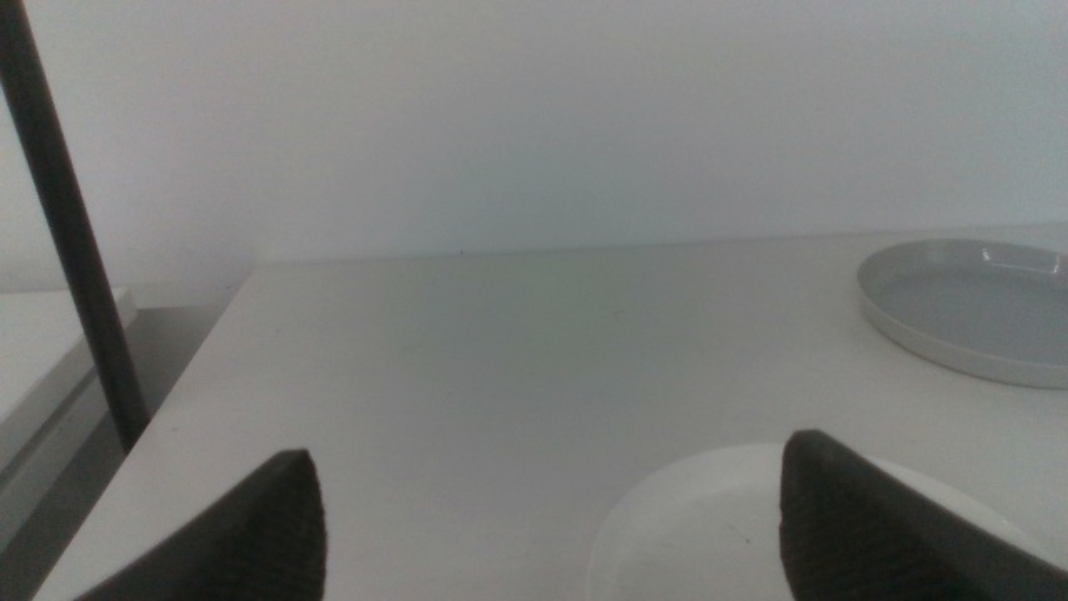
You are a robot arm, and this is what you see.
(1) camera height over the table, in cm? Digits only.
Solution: 24.6
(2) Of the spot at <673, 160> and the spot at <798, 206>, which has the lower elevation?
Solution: spot at <798, 206>
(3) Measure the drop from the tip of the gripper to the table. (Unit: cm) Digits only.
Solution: 16.9
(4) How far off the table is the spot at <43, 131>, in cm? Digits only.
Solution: 17.3
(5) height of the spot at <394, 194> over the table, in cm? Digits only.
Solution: 5.9
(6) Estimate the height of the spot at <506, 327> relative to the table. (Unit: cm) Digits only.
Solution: 0.0
